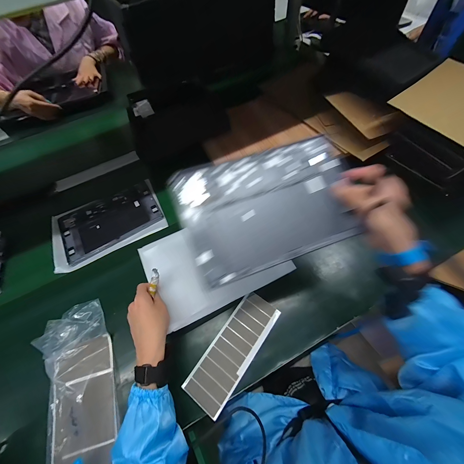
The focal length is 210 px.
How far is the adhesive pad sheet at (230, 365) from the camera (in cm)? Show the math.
Edge pixels: (268, 302), (197, 404)
True size ≈ 24.3 cm
Size in the image = √((268 − 197)² + (404 − 302)²) = 124 px
Depth = focal length × true size / size in the image = 210 × 24.3 / 124 = 41.2 cm
